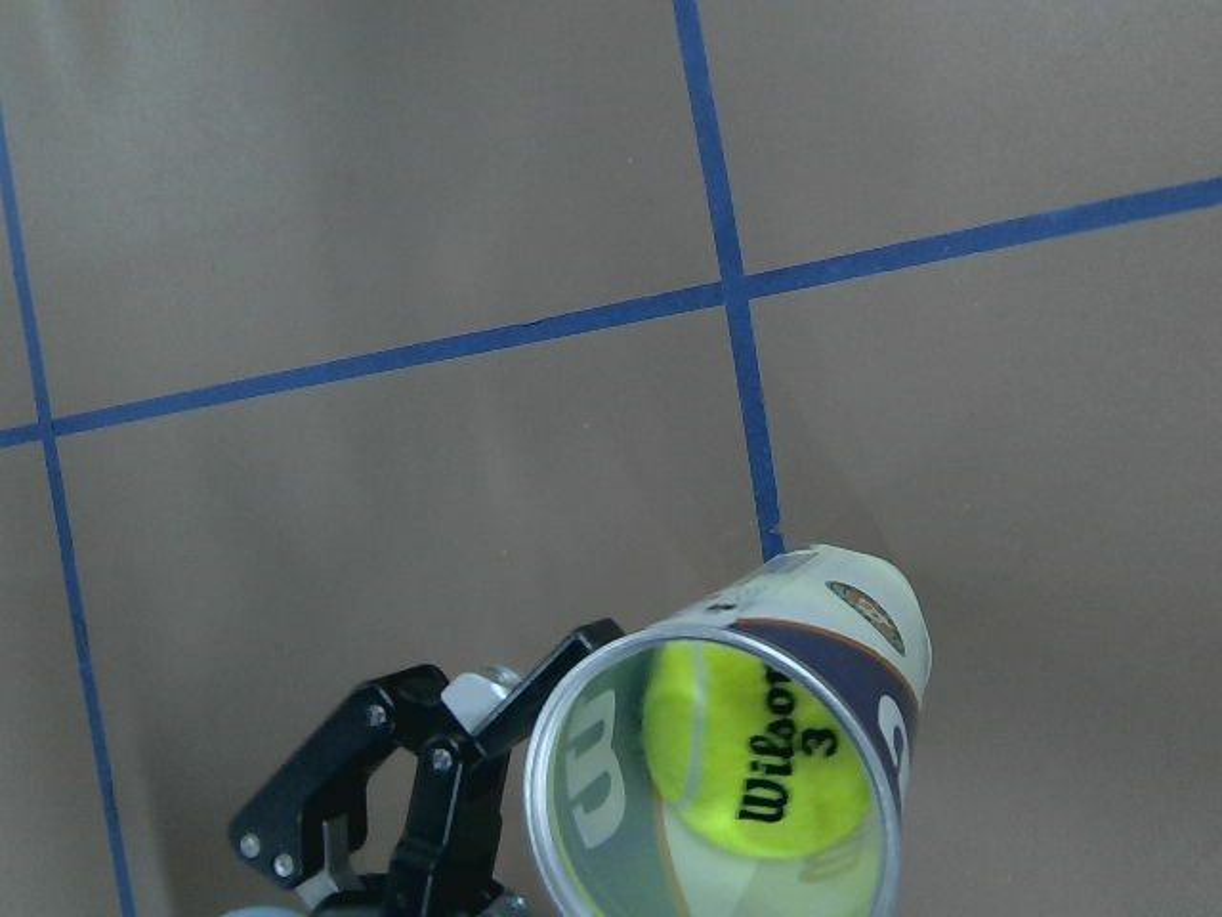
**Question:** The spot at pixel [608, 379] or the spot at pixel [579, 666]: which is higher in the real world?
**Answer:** spot at pixel [579, 666]

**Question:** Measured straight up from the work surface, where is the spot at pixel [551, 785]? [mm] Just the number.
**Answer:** 206

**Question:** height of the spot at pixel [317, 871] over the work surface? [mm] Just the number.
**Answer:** 213

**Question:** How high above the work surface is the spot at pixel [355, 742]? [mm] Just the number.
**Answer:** 217

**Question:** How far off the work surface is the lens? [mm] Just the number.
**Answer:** 375

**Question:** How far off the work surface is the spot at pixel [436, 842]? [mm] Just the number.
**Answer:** 217

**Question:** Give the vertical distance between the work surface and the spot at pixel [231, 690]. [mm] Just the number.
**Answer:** 0

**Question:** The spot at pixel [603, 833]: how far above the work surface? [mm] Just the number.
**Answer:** 193

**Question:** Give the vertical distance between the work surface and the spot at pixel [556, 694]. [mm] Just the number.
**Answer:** 207

